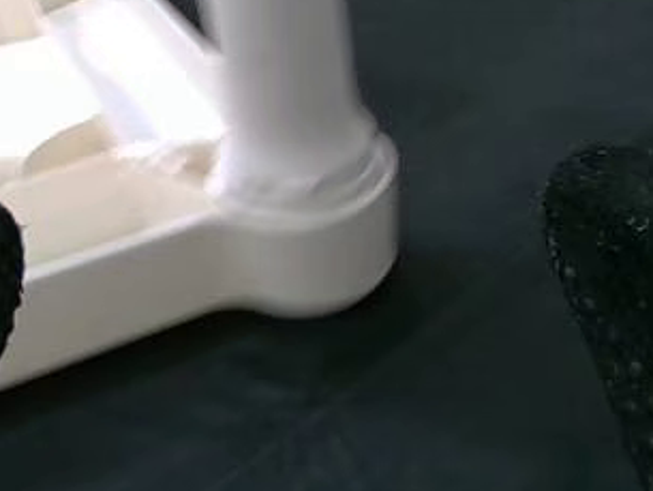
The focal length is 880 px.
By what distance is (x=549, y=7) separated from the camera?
43.7cm

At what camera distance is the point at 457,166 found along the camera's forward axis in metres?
0.335

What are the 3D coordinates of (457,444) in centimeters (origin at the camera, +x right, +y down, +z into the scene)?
(3.3, 5.1, 23.8)

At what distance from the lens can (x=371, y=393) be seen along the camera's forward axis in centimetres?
25.3

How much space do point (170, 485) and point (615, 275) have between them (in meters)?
0.173

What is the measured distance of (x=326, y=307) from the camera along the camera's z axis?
0.269 m

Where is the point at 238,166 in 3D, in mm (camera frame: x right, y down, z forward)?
(-26, -23, 249)

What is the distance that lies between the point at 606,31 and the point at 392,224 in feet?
0.661

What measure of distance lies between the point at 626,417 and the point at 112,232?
0.629ft

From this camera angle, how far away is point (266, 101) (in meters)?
0.235

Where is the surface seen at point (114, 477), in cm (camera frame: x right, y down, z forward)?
(-5.8, 6.2, 23.8)

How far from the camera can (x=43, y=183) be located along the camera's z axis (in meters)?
0.253

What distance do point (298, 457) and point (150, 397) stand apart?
4.8 centimetres

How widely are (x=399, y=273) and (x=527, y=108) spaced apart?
0.116m

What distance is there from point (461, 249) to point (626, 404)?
205mm

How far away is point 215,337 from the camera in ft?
0.893

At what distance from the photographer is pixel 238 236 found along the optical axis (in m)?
0.253

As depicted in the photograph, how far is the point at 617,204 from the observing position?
8.7 cm
